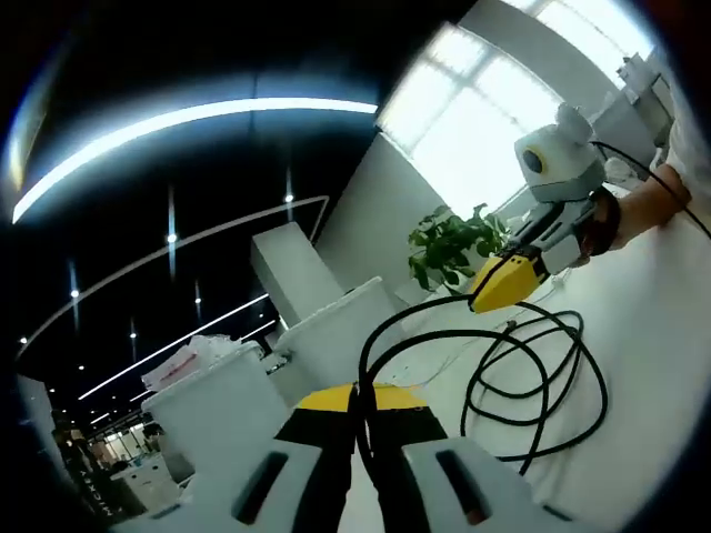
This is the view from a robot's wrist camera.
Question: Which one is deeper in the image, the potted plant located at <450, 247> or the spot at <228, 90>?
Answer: The spot at <228, 90>

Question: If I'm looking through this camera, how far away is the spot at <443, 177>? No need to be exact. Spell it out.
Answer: Two thousand three hundred ninety-five millimetres

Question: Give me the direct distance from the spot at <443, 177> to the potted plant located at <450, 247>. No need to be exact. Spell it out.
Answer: One thousand nine hundred sixty-four millimetres

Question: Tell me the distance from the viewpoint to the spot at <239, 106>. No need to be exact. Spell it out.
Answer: One thousand two hundred twenty millimetres

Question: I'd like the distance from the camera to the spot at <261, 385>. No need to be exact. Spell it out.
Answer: Five hundred forty-eight millimetres

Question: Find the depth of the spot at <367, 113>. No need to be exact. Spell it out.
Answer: Two thousand four hundred seventy-three millimetres

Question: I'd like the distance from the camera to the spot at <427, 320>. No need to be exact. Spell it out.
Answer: Eight hundred forty-three millimetres

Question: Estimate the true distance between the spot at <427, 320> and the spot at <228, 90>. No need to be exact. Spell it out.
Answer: Two thousand three hundred millimetres

